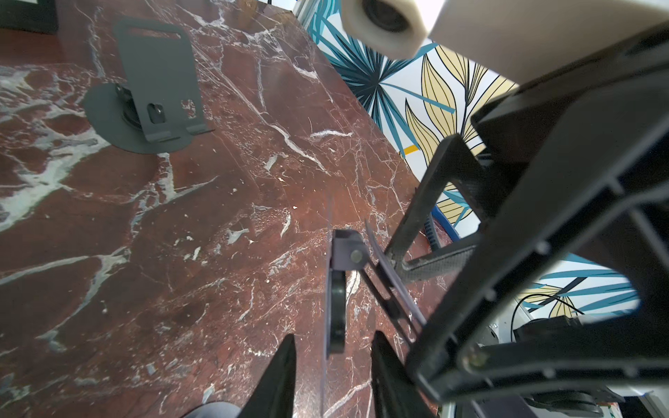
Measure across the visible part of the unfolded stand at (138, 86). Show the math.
Actual span ≈ 10.4 cm
Endpoints: (83, 100), (195, 72)
Span in pixels = √((195 − 83)² + (100 − 72)²) = 115 px
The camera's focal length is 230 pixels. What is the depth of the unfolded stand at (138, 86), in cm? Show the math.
Depth = focal length × actual span / span in pixels = 230 × 10.4 / 115 = 20.8 cm
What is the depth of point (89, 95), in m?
0.217
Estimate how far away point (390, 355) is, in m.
0.079
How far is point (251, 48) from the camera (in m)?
0.411
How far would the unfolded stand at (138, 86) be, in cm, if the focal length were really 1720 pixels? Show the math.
Depth = focal length × actual span / span in pixels = 1720 × 10.4 / 115 = 155.5 cm
